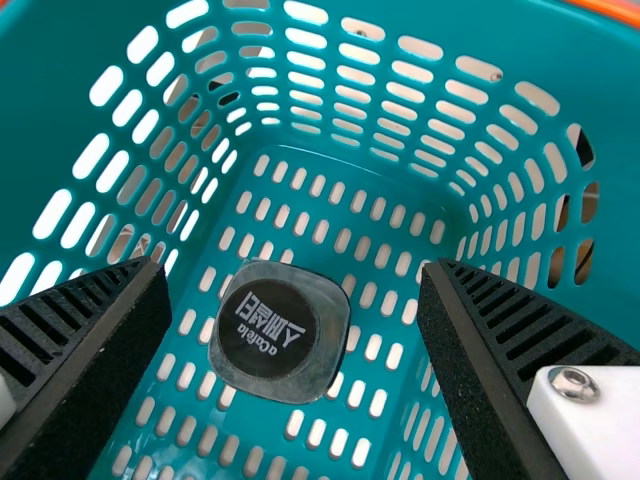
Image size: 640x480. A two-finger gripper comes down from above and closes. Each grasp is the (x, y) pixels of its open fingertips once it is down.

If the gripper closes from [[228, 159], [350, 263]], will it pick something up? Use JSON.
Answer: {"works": false, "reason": "misses"}

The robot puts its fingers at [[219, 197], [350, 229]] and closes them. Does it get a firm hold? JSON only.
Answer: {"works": false, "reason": "misses"}

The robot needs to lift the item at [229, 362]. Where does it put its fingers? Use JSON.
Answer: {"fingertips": [[207, 308], [347, 344]]}

